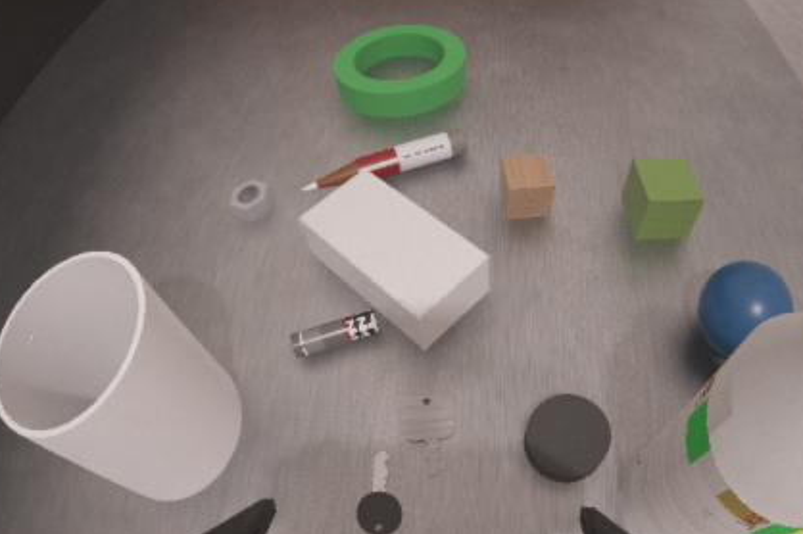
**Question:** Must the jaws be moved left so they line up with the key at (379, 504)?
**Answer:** yes

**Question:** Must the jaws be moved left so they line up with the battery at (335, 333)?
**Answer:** yes

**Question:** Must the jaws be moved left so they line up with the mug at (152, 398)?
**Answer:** yes

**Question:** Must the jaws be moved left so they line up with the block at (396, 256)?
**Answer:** yes

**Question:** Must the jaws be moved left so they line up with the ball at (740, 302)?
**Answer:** no

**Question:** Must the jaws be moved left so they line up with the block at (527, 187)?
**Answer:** no

